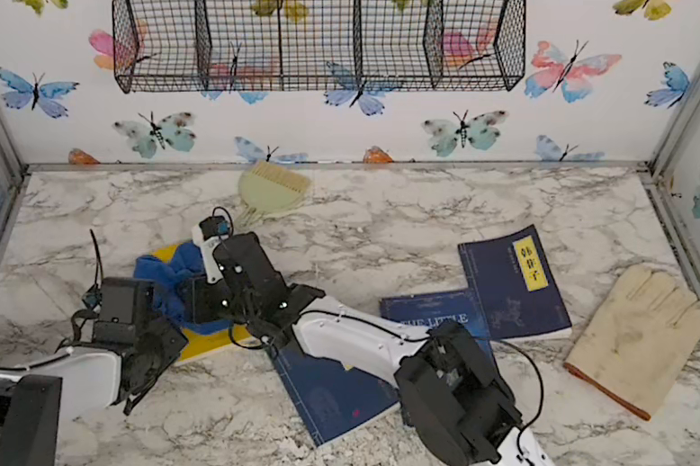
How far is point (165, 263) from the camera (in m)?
1.062
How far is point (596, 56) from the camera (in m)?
1.103
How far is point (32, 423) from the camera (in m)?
0.489
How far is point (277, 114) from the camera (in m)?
1.198
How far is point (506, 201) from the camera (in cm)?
118.4
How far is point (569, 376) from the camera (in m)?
0.969
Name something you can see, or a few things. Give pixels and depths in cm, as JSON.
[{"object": "dark blue horse-cover book", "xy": [509, 277], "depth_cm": 106.9}, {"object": "green scrub brush", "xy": [266, 189], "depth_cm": 120.3}]
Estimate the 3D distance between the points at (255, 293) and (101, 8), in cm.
43.2
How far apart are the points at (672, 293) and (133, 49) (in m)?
0.911
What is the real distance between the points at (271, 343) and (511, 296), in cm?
42.1
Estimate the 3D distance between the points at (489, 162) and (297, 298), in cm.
58.7
